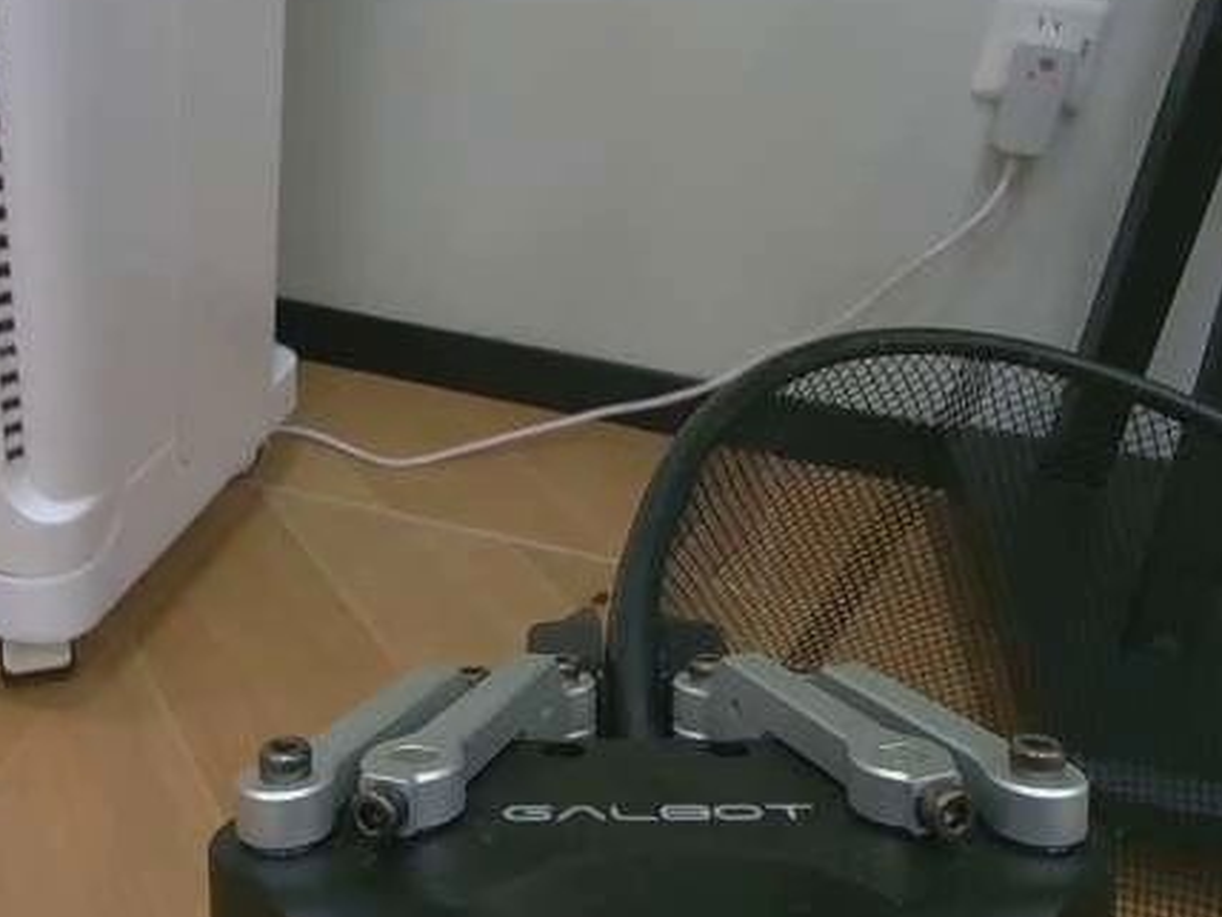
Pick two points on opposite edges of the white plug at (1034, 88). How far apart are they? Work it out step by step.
Actual span ≈ 8.3 cm
Opposite edges: (1018, 154), (1045, 46)
Span in the image = √((1045 − 1018)² + (154 − 46)²) = 111 px
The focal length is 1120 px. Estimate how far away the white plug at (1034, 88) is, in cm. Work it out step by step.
Depth = focal length × actual span ÷ span in the image = 1120 × 8.3 ÷ 111 = 83.7 cm
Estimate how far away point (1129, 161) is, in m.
0.897
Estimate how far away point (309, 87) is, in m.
1.003
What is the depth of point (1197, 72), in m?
0.737
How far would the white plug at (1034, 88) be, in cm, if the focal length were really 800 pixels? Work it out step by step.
Depth = focal length × actual span ÷ span in the image = 800 × 8.3 ÷ 111 = 59.8 cm
